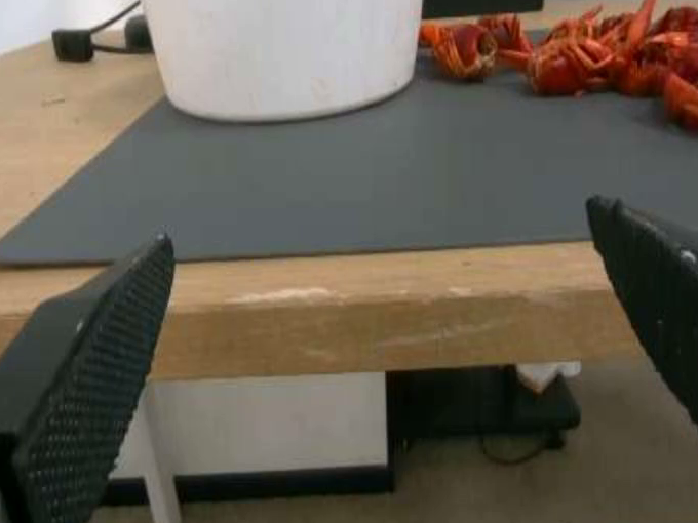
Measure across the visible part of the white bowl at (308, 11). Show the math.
Physical size ≈ 17.7 cm
Endpoints: (150, 27), (422, 0)
Apparent size = √((422 - 150)² + (27 - 0)²) = 273 px
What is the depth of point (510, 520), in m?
1.001
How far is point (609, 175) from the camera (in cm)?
21.0
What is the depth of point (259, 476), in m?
1.034
